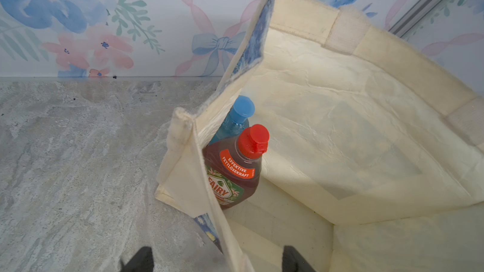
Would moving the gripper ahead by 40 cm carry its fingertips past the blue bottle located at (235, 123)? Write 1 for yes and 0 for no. 1
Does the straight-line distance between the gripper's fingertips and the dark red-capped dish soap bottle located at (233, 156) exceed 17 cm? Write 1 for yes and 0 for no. 0
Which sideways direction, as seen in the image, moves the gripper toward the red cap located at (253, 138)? right
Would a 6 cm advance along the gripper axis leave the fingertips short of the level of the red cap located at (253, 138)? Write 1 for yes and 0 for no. 1
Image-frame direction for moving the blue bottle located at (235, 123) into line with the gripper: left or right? left
